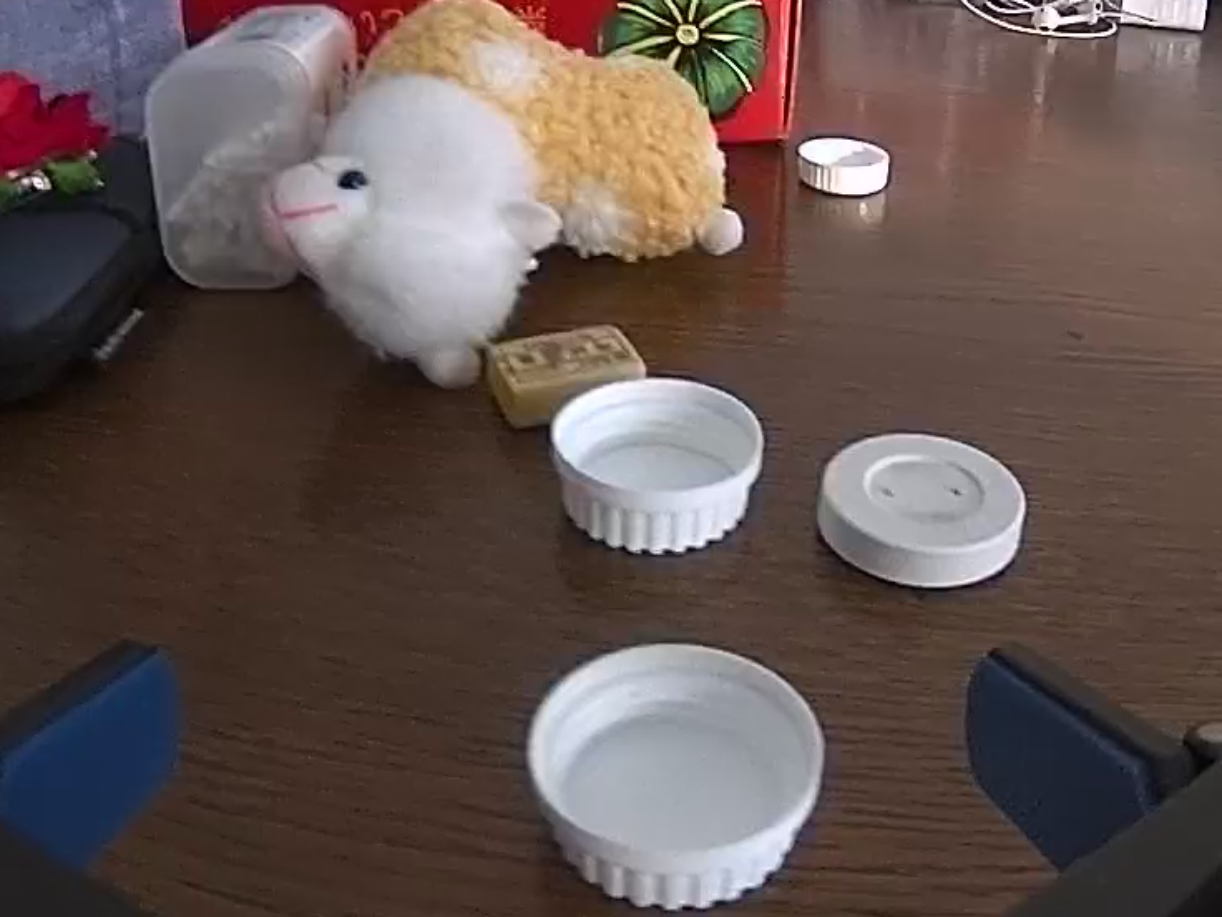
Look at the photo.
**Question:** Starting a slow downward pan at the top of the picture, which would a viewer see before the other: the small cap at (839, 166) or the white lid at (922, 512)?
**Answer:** the small cap

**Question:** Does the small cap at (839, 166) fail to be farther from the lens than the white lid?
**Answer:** no

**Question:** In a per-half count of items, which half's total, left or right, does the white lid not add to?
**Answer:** left

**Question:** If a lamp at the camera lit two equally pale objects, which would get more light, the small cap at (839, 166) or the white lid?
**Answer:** the white lid

